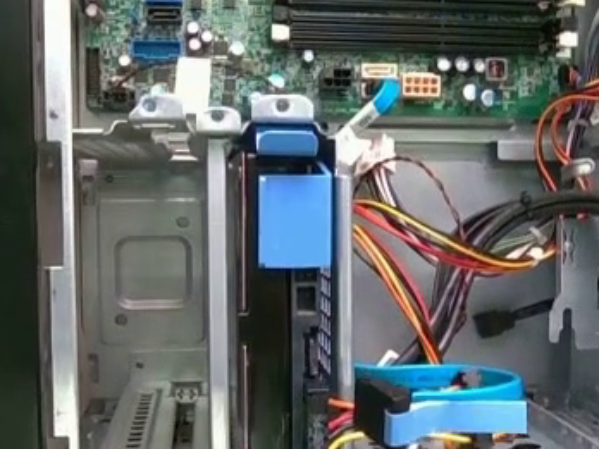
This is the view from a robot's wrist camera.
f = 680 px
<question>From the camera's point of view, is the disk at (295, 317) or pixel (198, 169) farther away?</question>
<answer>Pixel (198, 169)</answer>
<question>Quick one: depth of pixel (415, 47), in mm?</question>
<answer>Around 327 mm</answer>
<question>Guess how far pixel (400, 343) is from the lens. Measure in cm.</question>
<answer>Around 35.1 cm</answer>
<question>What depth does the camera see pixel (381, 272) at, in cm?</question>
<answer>Around 27.8 cm</answer>
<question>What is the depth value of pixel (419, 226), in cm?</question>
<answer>Around 27.7 cm</answer>
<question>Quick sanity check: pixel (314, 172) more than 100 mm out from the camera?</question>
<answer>Yes</answer>
